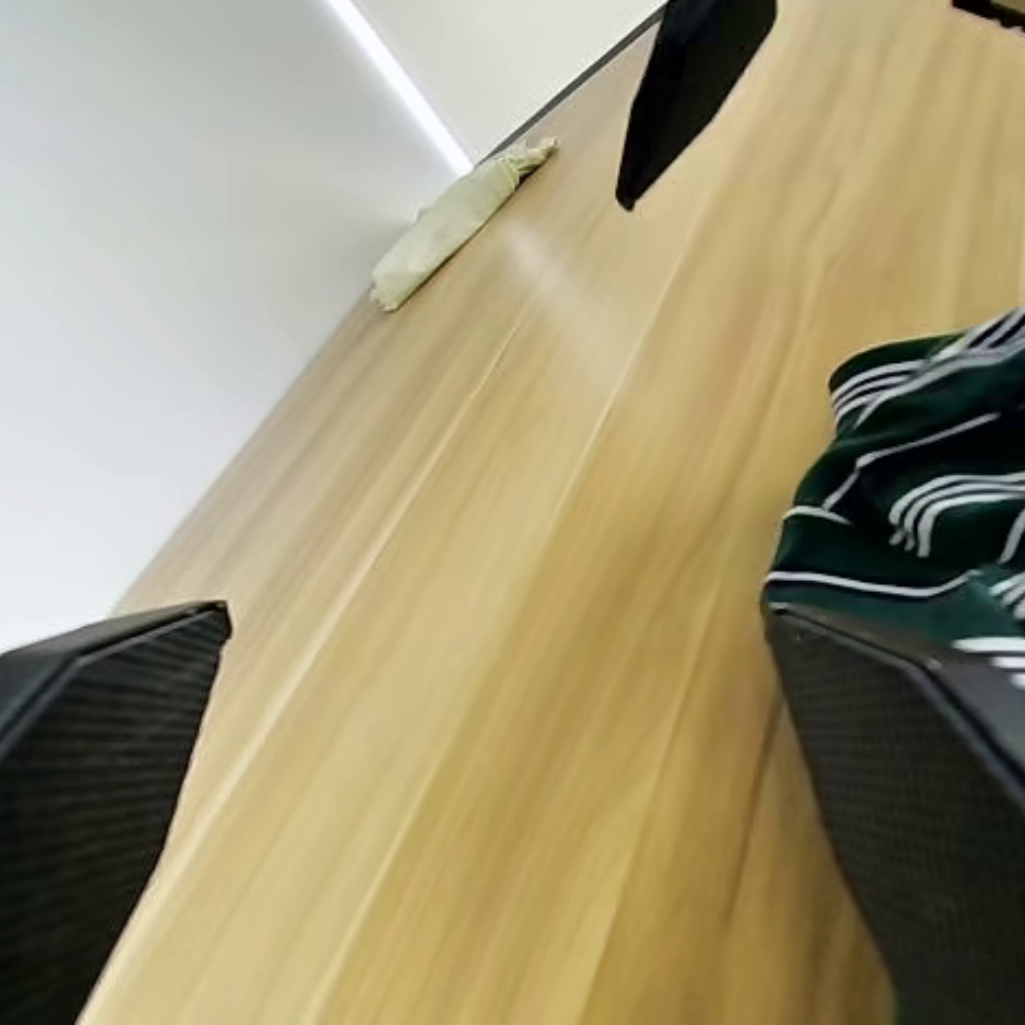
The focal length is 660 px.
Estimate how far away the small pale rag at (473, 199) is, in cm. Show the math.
Real span ≈ 21.0 cm
Opposite edges: (371, 296), (529, 147)
Apparent span = √((529 - 371)² + (296 - 147)²) = 217 px
Distance from the camera = focal length × real span / apparent span = 660 × 21.0 / 217 = 63.9 cm
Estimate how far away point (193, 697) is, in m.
0.089
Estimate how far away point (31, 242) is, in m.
0.617
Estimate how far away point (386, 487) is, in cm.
39.0
